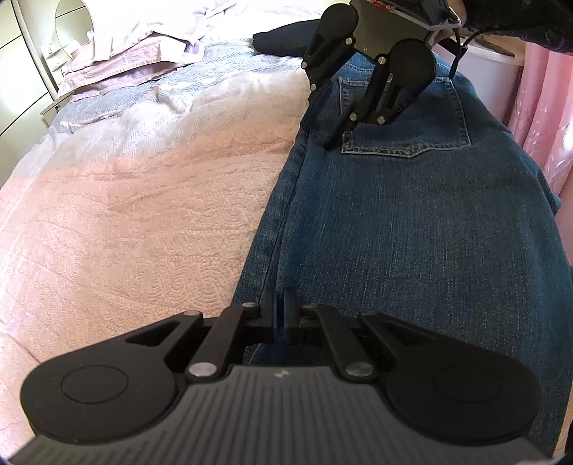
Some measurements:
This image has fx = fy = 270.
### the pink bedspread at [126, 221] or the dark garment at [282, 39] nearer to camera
the pink bedspread

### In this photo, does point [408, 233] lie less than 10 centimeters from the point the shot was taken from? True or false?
false

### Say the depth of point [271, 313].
11.2 centimeters

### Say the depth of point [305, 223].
19.9 centimeters

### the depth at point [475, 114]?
21.0 centimeters

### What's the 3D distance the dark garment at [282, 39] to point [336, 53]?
45.6 centimeters

